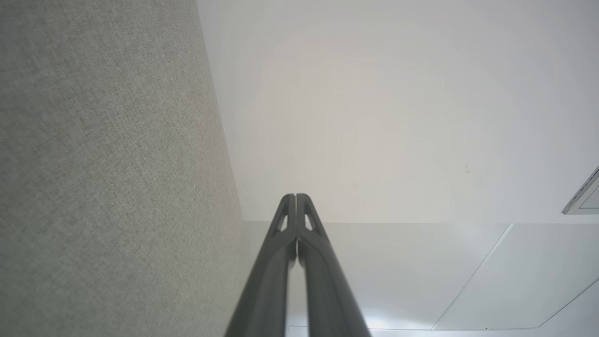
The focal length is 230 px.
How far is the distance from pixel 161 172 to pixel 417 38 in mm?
507

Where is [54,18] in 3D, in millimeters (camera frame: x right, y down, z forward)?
(-136, -89, 114)

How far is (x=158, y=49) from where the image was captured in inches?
8.33

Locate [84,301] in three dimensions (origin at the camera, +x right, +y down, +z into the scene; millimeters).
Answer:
(-136, 78, 136)

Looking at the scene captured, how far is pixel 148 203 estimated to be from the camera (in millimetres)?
195

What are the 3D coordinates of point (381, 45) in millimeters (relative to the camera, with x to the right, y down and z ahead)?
(162, -266, 451)

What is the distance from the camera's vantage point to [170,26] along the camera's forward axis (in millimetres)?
232

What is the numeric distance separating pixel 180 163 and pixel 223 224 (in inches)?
6.72

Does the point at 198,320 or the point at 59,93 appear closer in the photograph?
the point at 59,93

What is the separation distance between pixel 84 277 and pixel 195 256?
152 mm

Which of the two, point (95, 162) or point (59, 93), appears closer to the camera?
point (59, 93)

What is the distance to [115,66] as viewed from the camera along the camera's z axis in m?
0.159

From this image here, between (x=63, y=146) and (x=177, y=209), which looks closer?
(x=63, y=146)

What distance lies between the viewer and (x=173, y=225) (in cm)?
23.5

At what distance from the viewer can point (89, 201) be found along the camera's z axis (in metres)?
0.140

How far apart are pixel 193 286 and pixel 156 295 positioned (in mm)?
75

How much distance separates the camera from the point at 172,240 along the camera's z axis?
0.761ft

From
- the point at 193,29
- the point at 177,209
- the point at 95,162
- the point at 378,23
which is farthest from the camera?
the point at 378,23

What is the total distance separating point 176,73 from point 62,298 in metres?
0.221

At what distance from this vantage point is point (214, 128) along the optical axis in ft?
1.178

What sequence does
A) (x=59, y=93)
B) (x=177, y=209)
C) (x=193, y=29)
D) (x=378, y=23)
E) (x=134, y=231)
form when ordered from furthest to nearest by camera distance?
(x=378, y=23) → (x=193, y=29) → (x=177, y=209) → (x=134, y=231) → (x=59, y=93)

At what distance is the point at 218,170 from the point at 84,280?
0.254 meters

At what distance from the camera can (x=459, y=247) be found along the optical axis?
30.24 inches
